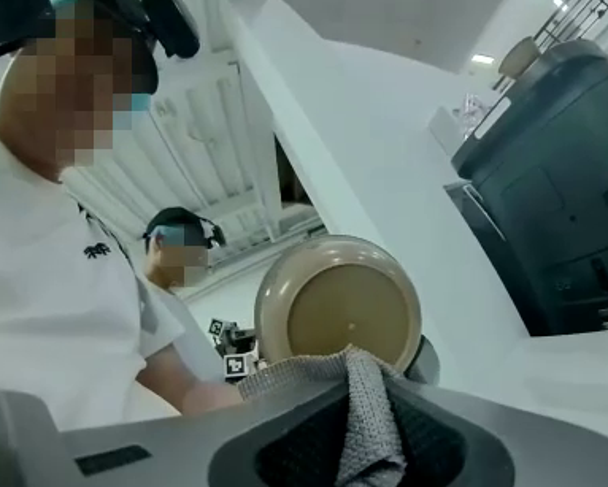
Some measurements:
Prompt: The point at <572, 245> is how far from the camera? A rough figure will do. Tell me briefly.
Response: 0.3 m, roughly.

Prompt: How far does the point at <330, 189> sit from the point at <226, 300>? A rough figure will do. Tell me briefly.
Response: It's about 3.2 m.

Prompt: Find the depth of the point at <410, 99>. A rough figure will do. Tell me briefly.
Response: Approximately 2.0 m.

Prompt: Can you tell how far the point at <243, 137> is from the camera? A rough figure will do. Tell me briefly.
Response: About 2.1 m from the camera.

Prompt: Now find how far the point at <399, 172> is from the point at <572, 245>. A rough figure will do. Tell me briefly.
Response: My estimate is 0.5 m.

